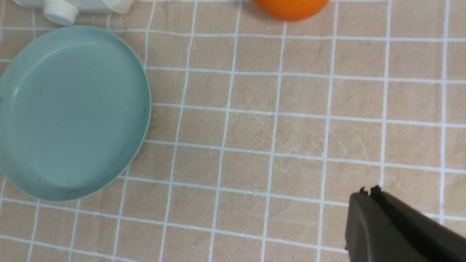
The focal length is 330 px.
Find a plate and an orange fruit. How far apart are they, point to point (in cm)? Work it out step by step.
Plate: at (75, 91), depth ≈ 36.4 cm
Orange fruit: at (300, 11), depth ≈ 29.5 cm
Difference in the image plane ≈ 24.2 cm
Depth difference = 36.4 - 29.5 = 6.9 cm
Distance = sqrt(difference in the image plane^2 + depth difference^2) = sqrt(24.2^2 + 6.9^2) = 25.2 cm
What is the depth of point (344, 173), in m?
0.298
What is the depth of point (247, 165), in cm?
31.5
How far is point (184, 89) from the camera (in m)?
0.342
